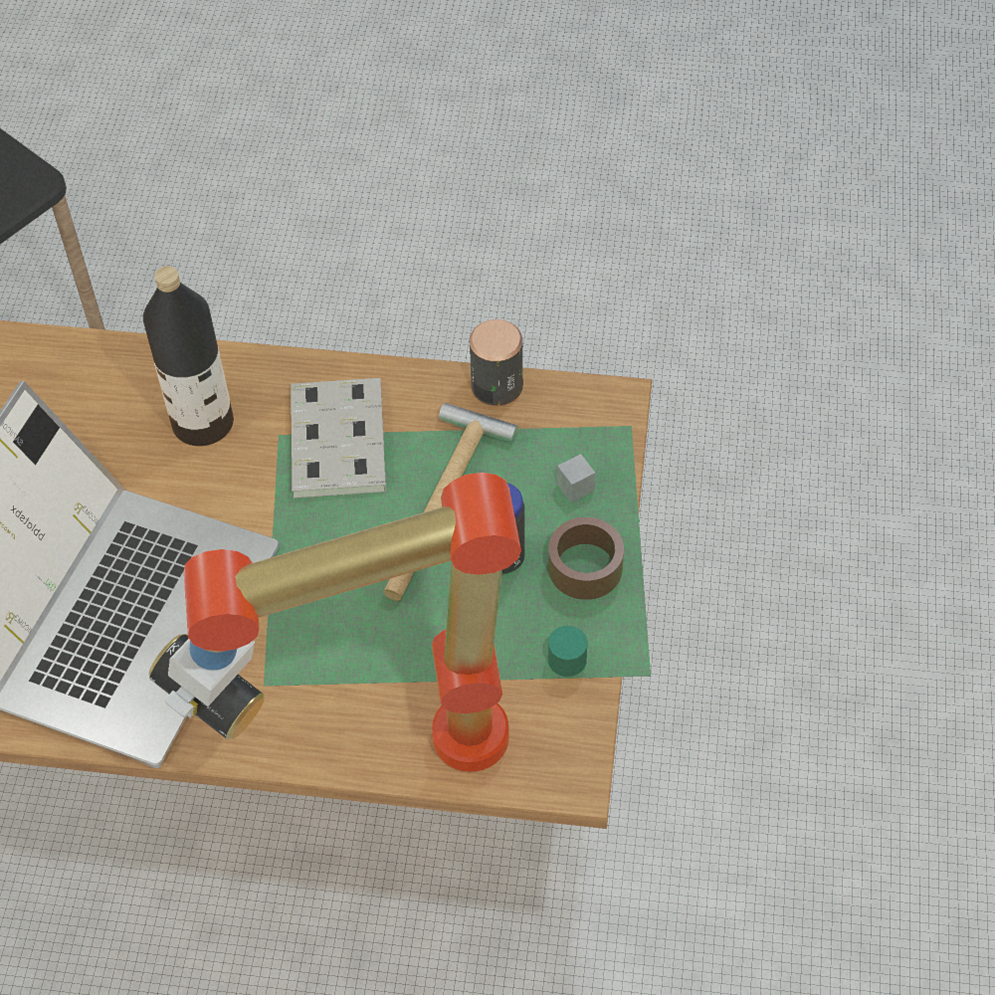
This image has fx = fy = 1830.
What distance separates the book seen at (337,438) from the camera? [cm] Return JSON.
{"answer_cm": 255}
Find the distance between the can seen at (497,362) and the camera. [cm] Return JSON.
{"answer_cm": 251}
camera distance: the spot at (284,215) less than the hammer seen at (458,463)? Return JSON.
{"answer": false}
Along the camera's viewing axis, how much farther is the spot at (380,22) than the spot at (260,530)? [cm] Return JSON.
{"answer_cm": 158}
